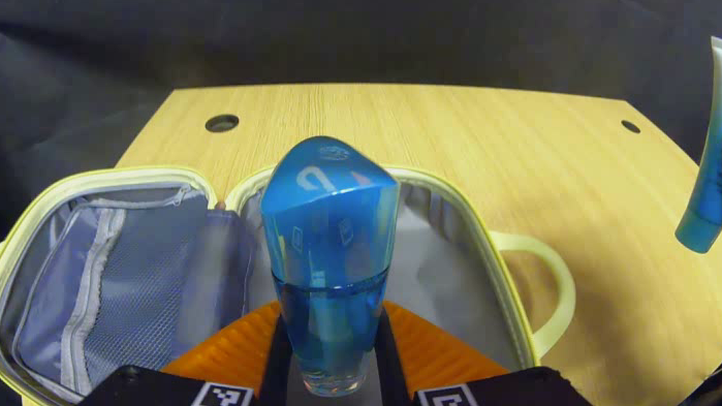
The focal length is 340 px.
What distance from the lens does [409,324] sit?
0.127 meters

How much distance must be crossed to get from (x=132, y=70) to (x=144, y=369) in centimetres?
63.2

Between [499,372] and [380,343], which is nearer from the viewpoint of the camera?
[499,372]

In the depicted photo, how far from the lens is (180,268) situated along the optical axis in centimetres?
24.5

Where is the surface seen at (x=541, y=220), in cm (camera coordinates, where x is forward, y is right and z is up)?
(35.0, 21.3, -3.0)

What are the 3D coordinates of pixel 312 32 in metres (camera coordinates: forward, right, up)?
(0.470, -0.077, 0.315)

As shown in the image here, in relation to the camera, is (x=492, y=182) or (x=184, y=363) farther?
(x=492, y=182)

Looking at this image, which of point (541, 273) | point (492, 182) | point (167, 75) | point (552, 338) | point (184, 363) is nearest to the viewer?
point (184, 363)

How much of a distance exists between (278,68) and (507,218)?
1.515 ft

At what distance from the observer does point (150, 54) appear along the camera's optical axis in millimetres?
444

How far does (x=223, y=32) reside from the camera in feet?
1.448

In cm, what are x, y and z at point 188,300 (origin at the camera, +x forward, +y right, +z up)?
(20.0, -11.7, -8.2)

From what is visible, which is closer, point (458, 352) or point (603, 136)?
point (458, 352)

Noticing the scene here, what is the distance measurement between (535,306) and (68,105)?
850 mm

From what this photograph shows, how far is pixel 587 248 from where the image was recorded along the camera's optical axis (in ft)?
1.030

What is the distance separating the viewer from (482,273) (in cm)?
24.5

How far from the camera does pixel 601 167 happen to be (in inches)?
17.32

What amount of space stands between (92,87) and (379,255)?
706mm

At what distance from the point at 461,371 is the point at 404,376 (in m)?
0.018

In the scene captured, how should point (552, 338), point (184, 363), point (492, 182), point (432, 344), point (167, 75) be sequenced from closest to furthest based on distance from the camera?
1. point (184, 363)
2. point (432, 344)
3. point (552, 338)
4. point (492, 182)
5. point (167, 75)

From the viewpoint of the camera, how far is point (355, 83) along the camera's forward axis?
1.890 feet

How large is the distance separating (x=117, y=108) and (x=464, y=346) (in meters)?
0.734

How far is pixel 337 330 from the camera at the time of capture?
107 millimetres
